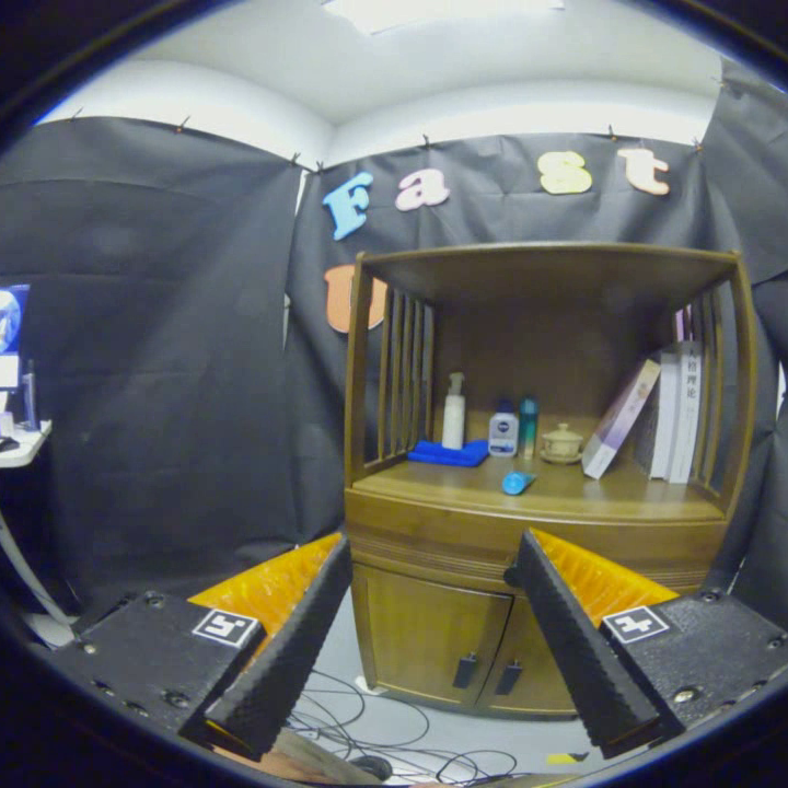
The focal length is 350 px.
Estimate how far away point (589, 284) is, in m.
0.52
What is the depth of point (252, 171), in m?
1.00
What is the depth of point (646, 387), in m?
0.50
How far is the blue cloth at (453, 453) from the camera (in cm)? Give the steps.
Actual size ~ 15.1 cm
Edges: (408, 454), (486, 453)
Size in pixels = sqrt((486 - 408)**2 + (454 - 453)**2) = 78 px
Distance from the camera = focal length * actual size / size in pixels = 350 * 15.1 / 78 = 67.8 cm
